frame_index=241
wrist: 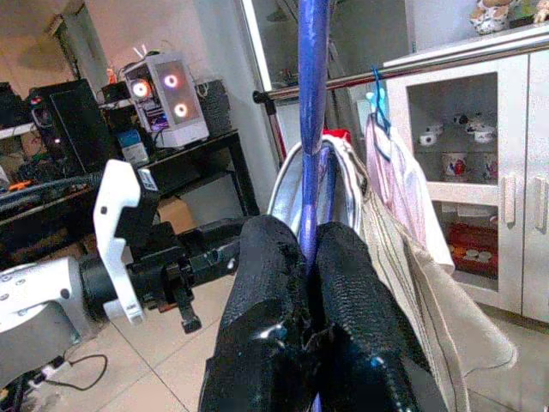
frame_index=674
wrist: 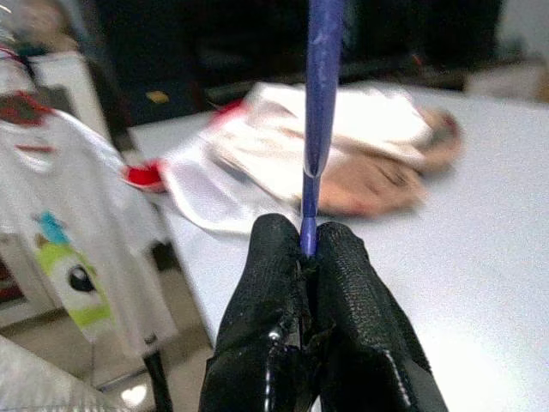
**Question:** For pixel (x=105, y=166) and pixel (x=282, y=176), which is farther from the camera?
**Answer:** pixel (x=105, y=166)

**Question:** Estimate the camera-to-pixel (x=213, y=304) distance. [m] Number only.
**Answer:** 0.285

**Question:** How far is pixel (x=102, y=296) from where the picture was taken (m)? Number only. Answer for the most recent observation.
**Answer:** 0.819

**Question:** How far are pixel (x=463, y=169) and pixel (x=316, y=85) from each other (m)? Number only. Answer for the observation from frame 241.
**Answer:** 1.167

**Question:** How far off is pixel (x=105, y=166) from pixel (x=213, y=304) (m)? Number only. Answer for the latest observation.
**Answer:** 0.503

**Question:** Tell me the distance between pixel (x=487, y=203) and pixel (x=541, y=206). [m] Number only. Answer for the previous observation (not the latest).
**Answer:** 0.123

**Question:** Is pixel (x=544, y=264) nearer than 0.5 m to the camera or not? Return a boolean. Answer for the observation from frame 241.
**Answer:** false

